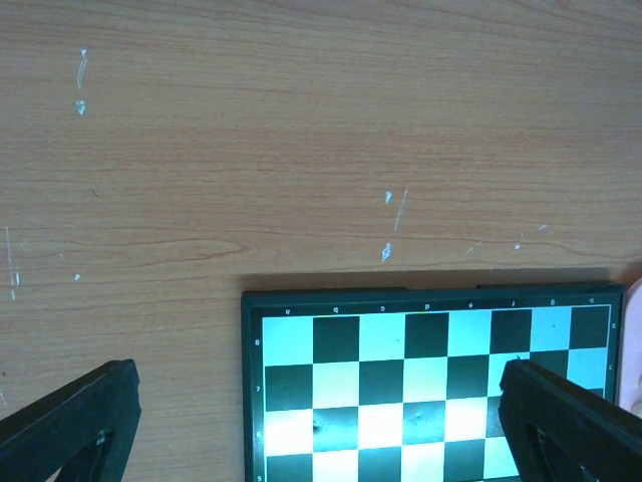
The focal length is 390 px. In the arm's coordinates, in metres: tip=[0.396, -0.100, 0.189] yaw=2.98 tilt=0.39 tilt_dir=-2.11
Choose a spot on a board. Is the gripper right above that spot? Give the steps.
Board: pixel (371, 386)
Where the gripper would land: (281, 276)
Offset right in the picture ≈ 0.059 m
Offset up in the picture ≈ -0.075 m
Picture right, in the arm's axes = (cos(yaw), sin(yaw)) = (cos(2.98), sin(2.98)) = (-0.987, 0.161)
Picture up, in the arm's axes = (-sin(yaw), cos(yaw)) = (-0.161, -0.987)
Move = offset right × picture right + offset up × picture up = 0.059 × (-0.987, 0.161) + (-0.075) × (-0.161, -0.987) = (-0.046, 0.084) m
Target = tip + move = (0.396, -0.100) + (-0.046, 0.084) = (0.350, -0.016) m
Length of the move = √((-0.046)² + 0.084²) = 0.096 m
Lined up (within 0.02 m)? 0.096 ≥ 0.02, so no
